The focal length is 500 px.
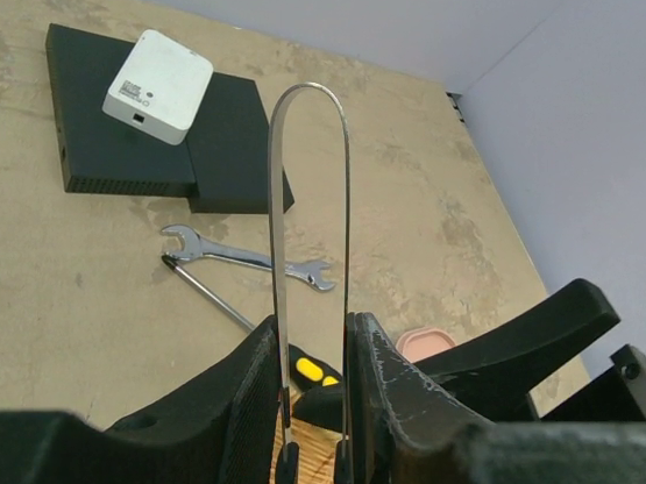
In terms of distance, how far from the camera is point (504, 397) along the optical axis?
0.632 ft

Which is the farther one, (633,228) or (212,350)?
(633,228)

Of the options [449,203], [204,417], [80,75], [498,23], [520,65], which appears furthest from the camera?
[520,65]

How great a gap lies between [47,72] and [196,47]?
173 millimetres

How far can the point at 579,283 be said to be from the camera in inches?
7.38

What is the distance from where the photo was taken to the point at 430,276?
0.60 m

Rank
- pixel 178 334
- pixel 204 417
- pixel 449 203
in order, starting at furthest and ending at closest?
1. pixel 449 203
2. pixel 178 334
3. pixel 204 417

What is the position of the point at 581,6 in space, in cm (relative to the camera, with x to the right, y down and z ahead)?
(40.2, -36.7, 74.9)

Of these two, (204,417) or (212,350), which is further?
(212,350)

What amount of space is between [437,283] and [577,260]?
0.986 ft

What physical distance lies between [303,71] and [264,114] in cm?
15.5

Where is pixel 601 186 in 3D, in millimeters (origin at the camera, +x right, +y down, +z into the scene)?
(419, -83, 727)

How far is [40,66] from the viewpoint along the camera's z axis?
442 mm

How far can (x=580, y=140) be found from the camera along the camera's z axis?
75.2 cm

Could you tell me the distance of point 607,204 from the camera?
0.72 m

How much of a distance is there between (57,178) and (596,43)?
2.453ft

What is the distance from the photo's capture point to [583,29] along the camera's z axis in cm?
74.6

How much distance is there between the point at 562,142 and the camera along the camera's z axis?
775mm

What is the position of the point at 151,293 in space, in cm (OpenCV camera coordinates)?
(-13.3, 4.0, 39.8)

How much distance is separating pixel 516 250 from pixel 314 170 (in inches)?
14.12

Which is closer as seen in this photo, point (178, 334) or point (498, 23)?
point (178, 334)

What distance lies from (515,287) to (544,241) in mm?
158

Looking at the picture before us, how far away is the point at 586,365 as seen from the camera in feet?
2.41
